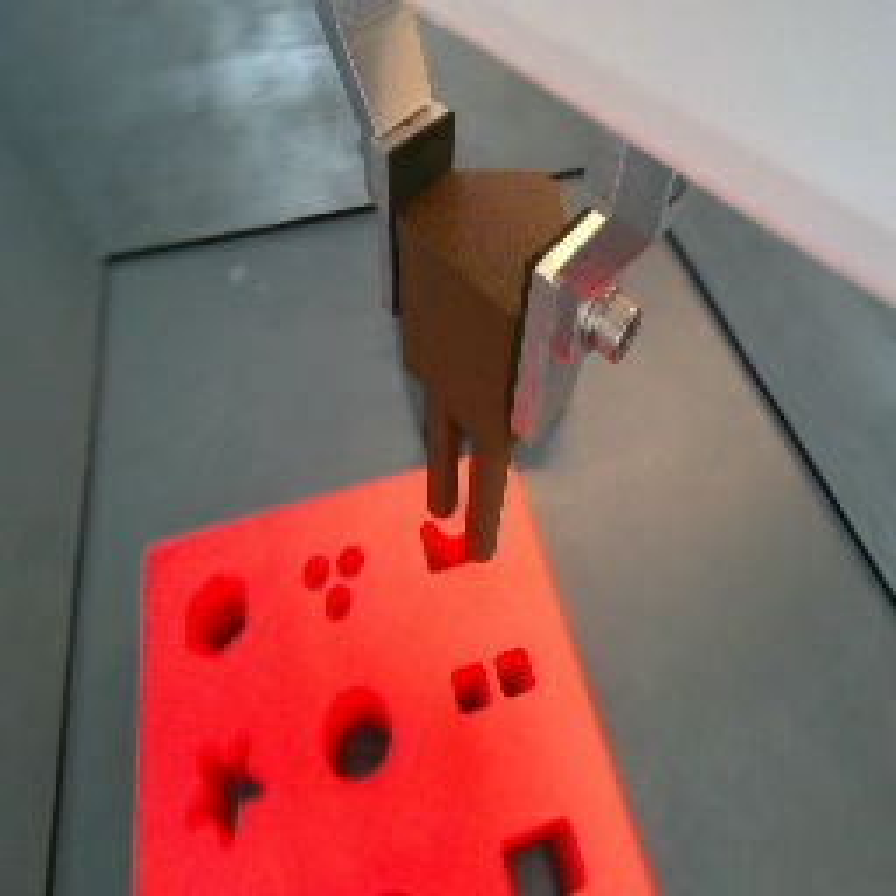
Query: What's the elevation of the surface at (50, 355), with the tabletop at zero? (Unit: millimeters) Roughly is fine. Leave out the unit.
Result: 36
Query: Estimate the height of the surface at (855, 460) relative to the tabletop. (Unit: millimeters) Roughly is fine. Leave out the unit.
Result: 23
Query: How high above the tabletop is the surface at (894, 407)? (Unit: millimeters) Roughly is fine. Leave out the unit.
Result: 51
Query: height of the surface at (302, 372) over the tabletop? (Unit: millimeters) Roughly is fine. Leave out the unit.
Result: 0
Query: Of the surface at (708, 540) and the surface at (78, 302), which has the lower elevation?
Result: surface at (708, 540)
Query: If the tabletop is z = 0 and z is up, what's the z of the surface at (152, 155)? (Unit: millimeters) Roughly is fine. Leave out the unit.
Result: 54
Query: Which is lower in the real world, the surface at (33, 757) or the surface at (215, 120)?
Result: surface at (33, 757)
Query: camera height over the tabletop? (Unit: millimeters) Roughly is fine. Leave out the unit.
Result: 341
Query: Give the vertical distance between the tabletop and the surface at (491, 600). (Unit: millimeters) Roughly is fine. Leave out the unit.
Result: 50
